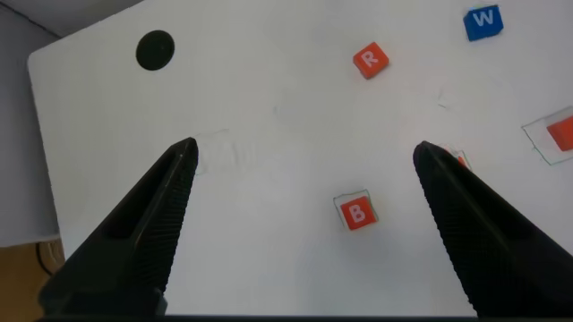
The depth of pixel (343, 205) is 12.4 in.
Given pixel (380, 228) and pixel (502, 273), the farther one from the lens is pixel (380, 228).
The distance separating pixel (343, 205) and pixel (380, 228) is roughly 2.0 in.
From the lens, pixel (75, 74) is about 16.4 in away.
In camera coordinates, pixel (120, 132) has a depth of 15.4 in.
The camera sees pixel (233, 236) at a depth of 13.6 in.
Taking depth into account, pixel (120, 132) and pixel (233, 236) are 8.3 in apart.
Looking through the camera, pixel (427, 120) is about 12.8 in away.
